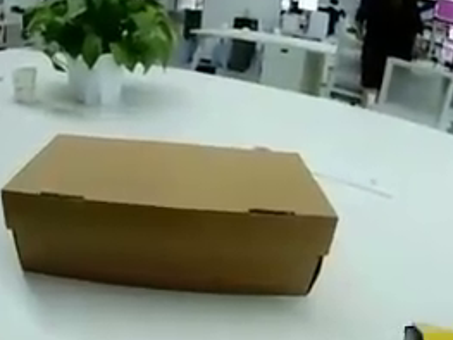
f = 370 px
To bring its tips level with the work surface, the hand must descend 5.9 inches.
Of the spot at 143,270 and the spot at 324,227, the spot at 143,270 is lower.
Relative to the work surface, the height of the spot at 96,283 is 0.0 inches.
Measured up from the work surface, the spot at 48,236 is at 2.1 inches.
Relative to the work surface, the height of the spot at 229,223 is 3.4 inches.
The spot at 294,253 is 2.2 inches above the work surface.
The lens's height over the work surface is 9.9 inches.
